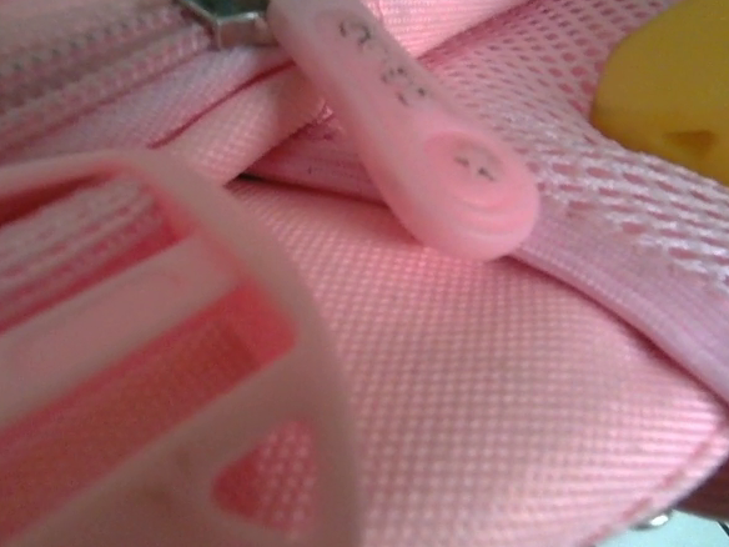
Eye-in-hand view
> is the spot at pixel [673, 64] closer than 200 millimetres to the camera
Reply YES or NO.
YES
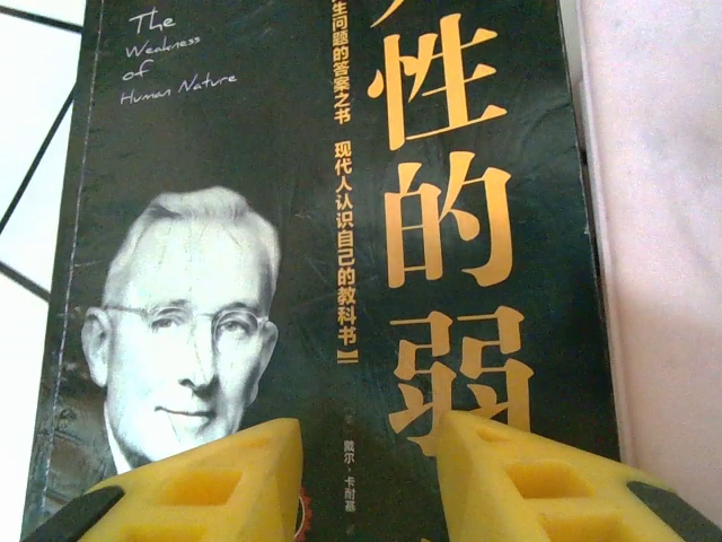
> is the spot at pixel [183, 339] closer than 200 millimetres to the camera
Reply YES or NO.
YES
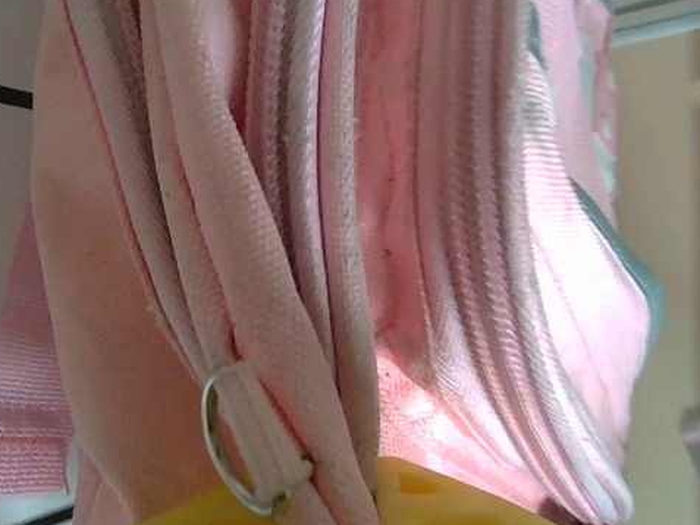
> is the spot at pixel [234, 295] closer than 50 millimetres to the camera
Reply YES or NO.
NO
